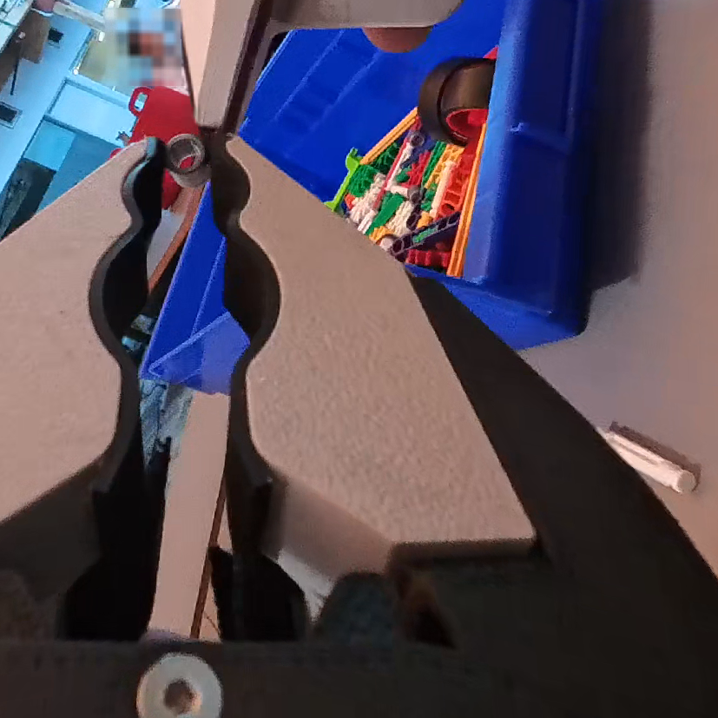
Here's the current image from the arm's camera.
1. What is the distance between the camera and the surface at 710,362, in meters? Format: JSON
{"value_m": 0.226}
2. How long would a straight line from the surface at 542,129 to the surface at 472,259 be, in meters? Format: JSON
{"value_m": 0.055}
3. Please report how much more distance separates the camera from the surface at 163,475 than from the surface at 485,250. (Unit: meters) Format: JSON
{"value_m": 1.376}
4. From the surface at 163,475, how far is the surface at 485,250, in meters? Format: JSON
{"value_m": 1.490}
